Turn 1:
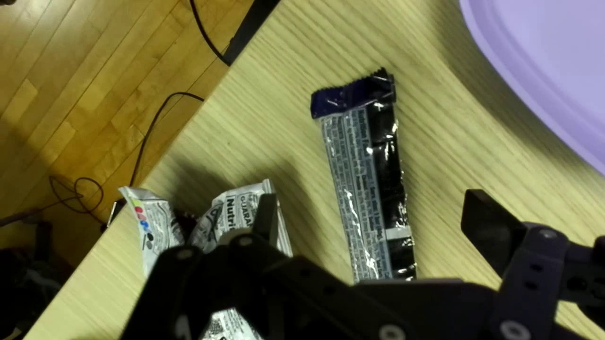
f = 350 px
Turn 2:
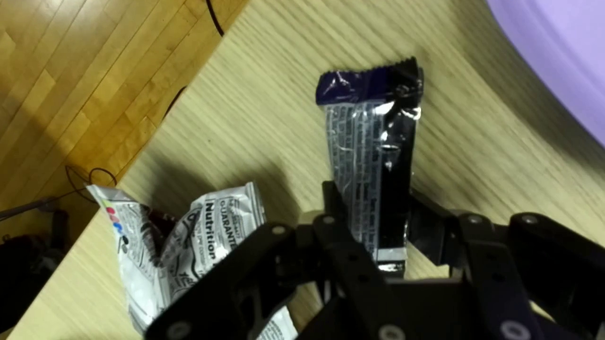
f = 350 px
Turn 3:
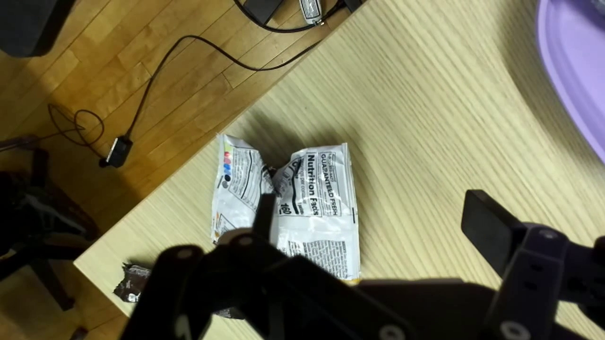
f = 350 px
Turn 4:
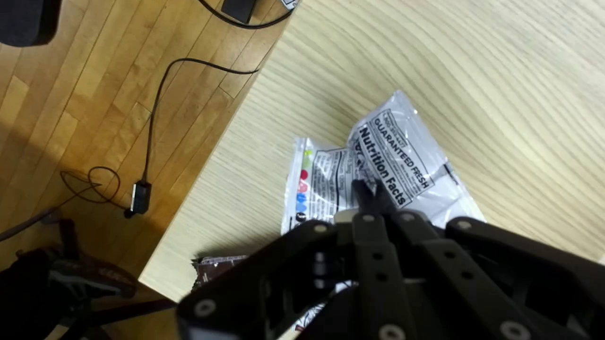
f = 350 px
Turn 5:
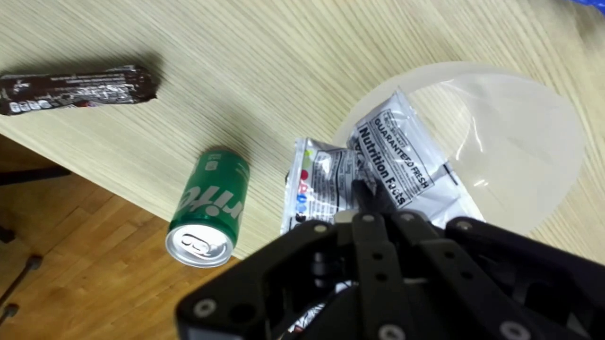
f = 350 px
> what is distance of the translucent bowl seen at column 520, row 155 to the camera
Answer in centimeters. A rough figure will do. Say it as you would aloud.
thirty-two centimetres
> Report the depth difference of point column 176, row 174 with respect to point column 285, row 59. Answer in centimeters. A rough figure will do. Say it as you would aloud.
eight centimetres
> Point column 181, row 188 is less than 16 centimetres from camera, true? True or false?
false
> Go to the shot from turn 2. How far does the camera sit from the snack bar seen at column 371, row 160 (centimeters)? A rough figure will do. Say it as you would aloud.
fifteen centimetres
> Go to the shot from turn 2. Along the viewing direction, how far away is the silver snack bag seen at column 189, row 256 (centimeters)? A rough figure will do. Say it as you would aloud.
seventeen centimetres
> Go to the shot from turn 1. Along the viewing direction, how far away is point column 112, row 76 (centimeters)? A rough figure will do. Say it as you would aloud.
one hundred five centimetres
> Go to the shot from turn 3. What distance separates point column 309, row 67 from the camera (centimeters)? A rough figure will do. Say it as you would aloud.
twenty-four centimetres
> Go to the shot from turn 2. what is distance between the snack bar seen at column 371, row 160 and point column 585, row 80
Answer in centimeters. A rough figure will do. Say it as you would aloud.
nine centimetres
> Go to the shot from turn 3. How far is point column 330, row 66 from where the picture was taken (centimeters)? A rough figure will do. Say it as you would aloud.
twenty-three centimetres
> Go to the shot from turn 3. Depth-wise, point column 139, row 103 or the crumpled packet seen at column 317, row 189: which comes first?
the crumpled packet seen at column 317, row 189
